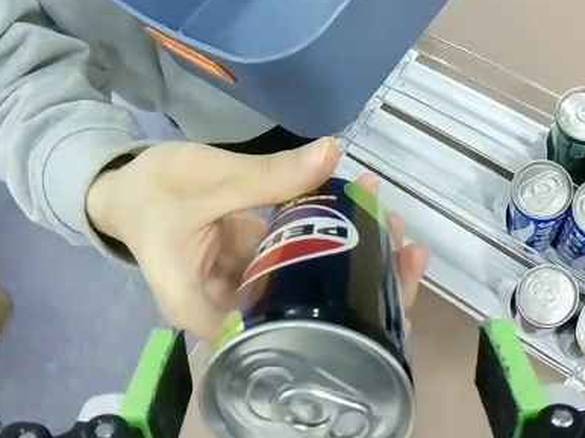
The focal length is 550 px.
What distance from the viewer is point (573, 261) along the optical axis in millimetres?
480

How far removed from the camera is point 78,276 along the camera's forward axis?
1.812 m

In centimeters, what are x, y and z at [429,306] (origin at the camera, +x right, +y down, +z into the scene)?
(14.3, 9.4, 55.9)

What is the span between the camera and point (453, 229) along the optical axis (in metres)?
0.566

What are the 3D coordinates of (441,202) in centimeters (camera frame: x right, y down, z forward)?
(16.2, -1.7, 57.9)

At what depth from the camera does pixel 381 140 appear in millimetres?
622

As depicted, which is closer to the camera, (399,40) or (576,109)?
(399,40)

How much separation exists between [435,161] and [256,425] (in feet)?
1.689

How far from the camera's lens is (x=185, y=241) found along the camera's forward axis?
24.4cm

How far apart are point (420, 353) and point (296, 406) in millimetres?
464

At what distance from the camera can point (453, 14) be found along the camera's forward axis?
64.4 centimetres

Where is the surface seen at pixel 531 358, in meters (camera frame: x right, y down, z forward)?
(0.240, 0.147, 0.509)

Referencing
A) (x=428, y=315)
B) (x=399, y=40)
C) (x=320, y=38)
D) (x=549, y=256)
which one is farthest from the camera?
(x=428, y=315)

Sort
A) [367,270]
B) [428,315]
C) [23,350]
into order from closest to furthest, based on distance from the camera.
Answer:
1. [367,270]
2. [428,315]
3. [23,350]

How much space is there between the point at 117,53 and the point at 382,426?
48.2cm

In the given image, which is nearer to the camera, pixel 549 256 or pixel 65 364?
pixel 549 256

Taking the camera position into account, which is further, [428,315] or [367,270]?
[428,315]

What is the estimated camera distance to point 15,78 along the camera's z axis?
1.285ft

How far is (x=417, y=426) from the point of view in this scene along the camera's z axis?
0.529 metres

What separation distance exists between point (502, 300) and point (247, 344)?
0.472 metres

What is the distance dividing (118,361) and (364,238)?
167.4 centimetres

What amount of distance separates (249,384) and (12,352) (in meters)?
2.042

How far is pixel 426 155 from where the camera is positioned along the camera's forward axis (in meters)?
0.598
